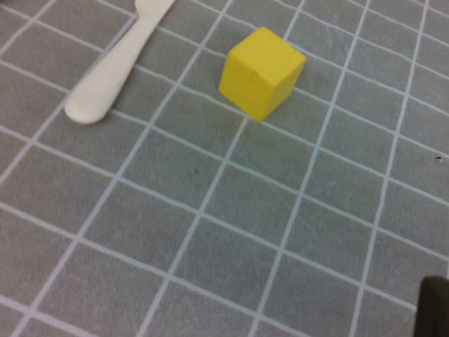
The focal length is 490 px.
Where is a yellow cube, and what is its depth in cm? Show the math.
Pixel: (261, 72)
Edge pixels: (235, 105), (284, 40)
Apparent size = sqrt((284 - 235)^2 + (105 - 40)^2) = 81 px
Actual size: about 5.0 cm
Depth = focal length * actual size / apparent size = 490 * 5.0 / 81 = 30.2 cm
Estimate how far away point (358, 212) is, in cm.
29.5
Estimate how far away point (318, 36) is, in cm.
36.9
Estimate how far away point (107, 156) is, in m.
0.271
